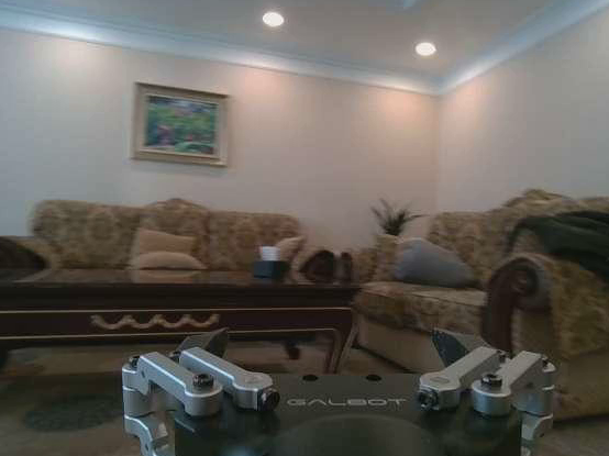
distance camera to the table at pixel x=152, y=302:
1.648m
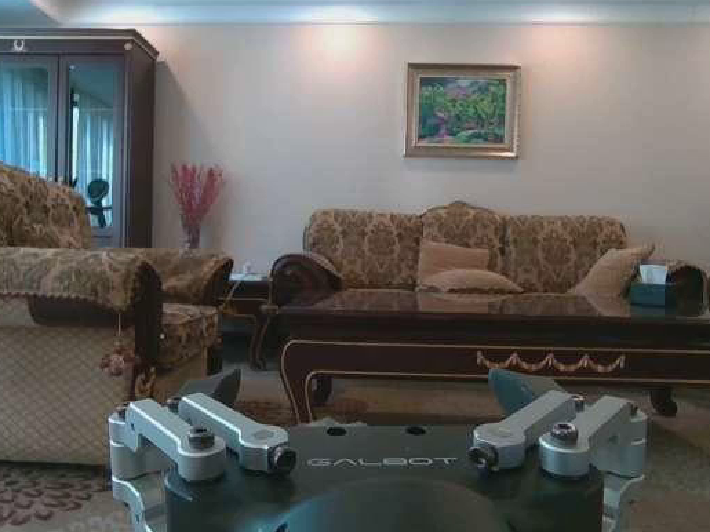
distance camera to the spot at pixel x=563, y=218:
3.567m
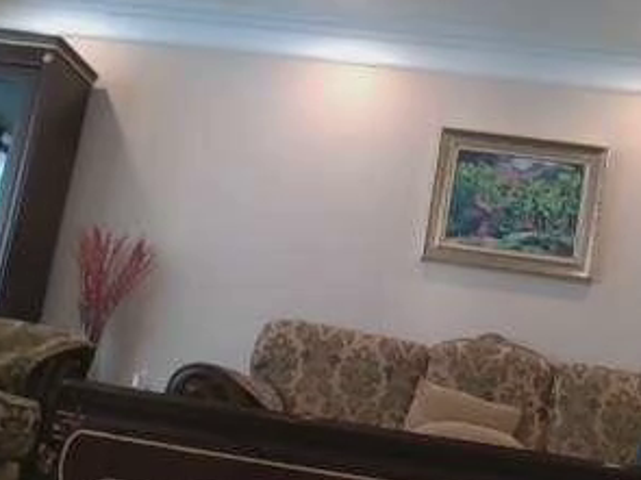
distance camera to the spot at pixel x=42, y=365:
2.547m
